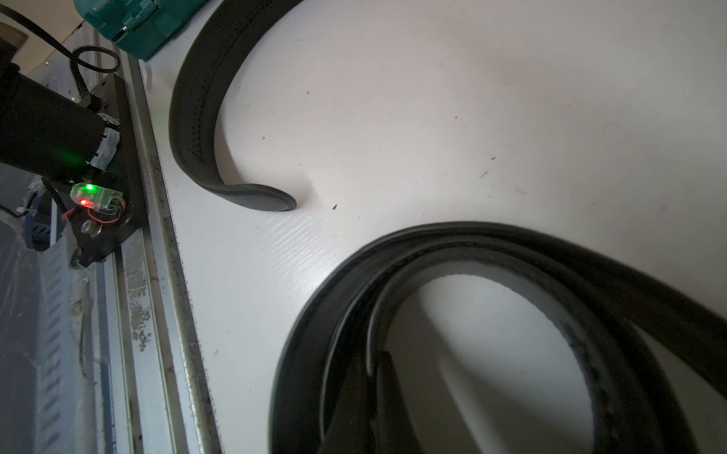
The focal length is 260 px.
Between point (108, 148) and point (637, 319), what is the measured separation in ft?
1.201

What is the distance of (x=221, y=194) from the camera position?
14.8cm

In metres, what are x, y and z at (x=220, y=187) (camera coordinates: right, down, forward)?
(-0.080, -0.021, 0.145)

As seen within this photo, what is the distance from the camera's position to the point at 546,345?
0.099 meters

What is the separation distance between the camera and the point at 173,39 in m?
0.281

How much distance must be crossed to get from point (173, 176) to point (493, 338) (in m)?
0.248

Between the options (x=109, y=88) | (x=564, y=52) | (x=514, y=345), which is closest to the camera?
(x=514, y=345)

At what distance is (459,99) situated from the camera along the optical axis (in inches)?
5.57

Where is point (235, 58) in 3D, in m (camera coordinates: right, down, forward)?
(-0.108, -0.132, 0.215)

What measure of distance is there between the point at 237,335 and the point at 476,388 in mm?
126

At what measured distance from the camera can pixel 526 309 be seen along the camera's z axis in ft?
0.338

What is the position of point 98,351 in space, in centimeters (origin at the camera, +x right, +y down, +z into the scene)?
(-18.9, 8.3, 18.5)

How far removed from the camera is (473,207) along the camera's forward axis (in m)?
0.123

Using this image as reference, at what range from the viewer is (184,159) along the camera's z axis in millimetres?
170

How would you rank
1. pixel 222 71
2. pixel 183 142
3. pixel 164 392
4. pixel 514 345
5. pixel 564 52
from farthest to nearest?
pixel 222 71 > pixel 183 142 > pixel 164 392 > pixel 564 52 > pixel 514 345

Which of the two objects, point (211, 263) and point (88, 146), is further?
point (88, 146)

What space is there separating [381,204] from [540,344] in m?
0.089

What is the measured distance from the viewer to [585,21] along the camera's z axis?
0.131 meters

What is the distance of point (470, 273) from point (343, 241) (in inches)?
2.55

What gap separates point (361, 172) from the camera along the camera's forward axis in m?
0.147

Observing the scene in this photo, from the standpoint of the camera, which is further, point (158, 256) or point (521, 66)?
point (158, 256)

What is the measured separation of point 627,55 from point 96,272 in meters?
0.375

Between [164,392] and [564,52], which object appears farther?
[164,392]
